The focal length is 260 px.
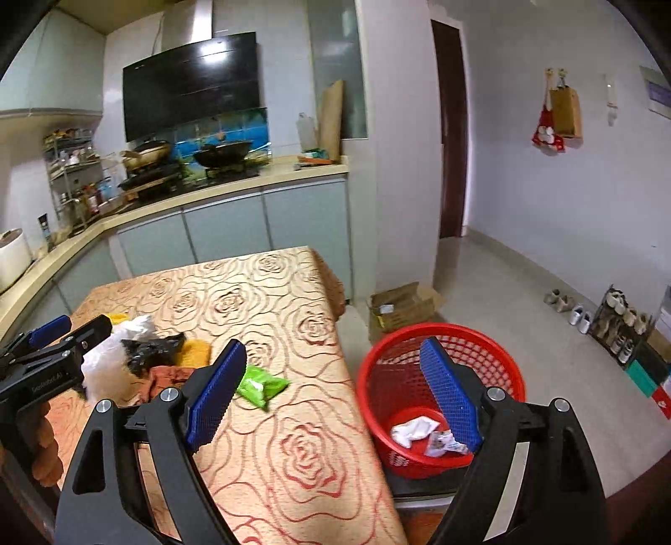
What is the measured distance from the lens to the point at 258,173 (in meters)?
1.104

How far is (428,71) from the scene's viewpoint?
2.320ft

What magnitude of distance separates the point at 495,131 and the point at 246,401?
229.1cm

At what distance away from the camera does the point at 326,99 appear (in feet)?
3.502

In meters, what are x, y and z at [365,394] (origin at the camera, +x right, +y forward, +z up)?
(0.034, 0.253, -0.126)

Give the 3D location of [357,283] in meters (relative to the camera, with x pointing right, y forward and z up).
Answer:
(0.125, 1.317, -0.039)

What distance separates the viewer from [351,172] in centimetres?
105.4

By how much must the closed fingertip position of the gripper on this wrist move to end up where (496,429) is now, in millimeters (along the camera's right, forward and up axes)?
(45, -76, -7)

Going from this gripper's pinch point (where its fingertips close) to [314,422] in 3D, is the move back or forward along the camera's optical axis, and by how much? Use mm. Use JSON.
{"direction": "forward", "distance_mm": 97}

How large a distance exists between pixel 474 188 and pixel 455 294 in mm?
1156

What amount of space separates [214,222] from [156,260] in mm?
348

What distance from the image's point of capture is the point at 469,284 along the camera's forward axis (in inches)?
61.10

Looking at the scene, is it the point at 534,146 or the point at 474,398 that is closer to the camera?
the point at 474,398

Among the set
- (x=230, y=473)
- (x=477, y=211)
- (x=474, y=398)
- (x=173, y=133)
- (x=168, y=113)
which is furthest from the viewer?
(x=477, y=211)

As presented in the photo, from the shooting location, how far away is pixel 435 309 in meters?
1.068

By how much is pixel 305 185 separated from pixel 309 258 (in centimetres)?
64.8

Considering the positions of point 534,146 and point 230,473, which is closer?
point 230,473

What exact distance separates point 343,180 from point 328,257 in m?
0.385

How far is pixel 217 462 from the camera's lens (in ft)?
0.596

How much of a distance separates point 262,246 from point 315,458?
41.05 inches

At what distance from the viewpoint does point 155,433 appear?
1.93 inches

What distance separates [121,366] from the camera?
0.222 m

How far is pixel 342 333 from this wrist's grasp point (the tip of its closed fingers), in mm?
1196

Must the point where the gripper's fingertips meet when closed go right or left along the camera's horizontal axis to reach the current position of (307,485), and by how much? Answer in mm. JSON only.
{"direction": "left", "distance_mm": 23}

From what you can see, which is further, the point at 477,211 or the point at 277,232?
the point at 477,211

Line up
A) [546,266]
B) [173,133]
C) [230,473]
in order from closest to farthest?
[230,473], [173,133], [546,266]

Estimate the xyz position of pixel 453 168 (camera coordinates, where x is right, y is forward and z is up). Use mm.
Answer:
(1040, 1921, 921)
